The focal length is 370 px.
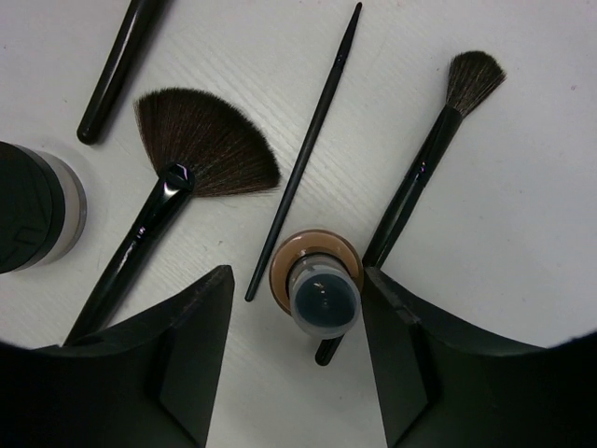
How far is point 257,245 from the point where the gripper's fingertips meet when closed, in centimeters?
4.6

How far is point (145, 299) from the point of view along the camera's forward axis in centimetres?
19.0

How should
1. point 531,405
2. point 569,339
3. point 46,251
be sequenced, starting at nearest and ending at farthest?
1. point 531,405
2. point 46,251
3. point 569,339

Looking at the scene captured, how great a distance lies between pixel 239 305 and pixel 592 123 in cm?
20.6

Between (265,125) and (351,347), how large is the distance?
0.403 ft

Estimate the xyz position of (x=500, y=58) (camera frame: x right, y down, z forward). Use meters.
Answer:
(0.105, -0.084, 0.187)

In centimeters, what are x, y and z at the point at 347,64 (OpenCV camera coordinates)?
(2.7, -8.1, 18.7)

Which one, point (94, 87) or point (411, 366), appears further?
point (94, 87)

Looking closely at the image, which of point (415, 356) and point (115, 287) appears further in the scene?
point (115, 287)

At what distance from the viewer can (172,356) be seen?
81 mm

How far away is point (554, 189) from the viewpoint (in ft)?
0.619

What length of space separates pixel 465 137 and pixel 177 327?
16.8 centimetres

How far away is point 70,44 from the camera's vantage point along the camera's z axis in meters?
0.187

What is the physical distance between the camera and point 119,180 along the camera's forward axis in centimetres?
18.9

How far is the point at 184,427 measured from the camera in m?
0.089

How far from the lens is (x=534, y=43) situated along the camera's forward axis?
0.187 metres

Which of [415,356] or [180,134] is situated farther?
[180,134]

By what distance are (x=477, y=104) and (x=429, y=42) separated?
1.58 inches

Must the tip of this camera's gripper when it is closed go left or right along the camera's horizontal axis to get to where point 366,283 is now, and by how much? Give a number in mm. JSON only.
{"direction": "right", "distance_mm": 26}

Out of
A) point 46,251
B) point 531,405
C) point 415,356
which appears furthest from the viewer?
point 46,251

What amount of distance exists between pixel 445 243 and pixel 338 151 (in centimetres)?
7.3

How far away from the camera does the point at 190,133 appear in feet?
0.587

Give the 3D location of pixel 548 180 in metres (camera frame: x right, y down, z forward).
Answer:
(0.132, -0.022, 0.188)

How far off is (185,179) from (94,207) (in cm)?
5.3

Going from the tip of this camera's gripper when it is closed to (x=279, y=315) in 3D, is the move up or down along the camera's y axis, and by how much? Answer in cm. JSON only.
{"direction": "down", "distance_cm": 2.8}

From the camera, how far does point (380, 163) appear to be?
7.41 inches

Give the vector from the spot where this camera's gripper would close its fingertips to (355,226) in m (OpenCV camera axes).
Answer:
(0.031, -0.019, 0.040)
